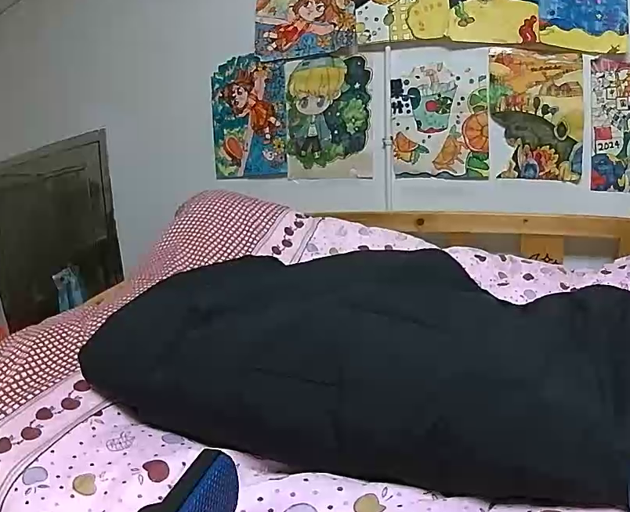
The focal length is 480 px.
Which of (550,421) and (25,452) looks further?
(25,452)

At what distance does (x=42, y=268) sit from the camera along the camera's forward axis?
190.4cm

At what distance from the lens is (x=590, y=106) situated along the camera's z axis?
109.3 cm

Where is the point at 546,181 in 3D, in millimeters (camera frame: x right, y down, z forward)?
(606, -215, 1180)

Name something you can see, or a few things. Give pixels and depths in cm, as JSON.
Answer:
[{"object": "wooden headboard", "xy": [505, 229], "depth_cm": 119.0}, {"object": "large black garment", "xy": [426, 374], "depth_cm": 27.0}]

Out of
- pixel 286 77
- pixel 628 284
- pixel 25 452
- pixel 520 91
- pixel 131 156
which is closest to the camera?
pixel 25 452

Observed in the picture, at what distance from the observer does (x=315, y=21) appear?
4.217 ft

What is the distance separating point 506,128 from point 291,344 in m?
1.096

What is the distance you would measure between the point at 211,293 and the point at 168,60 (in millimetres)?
1338

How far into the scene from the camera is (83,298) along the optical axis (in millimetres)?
1840

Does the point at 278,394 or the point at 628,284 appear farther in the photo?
the point at 628,284

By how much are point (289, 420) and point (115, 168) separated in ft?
5.213

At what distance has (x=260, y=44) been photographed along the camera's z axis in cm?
135.4

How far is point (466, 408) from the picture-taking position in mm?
252

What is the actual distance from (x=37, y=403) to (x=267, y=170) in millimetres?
1146

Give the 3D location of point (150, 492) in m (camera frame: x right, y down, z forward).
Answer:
(-0.112, 0.142, 0.269)

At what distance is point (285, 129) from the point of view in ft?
4.562

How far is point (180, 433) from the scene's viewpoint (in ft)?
1.095
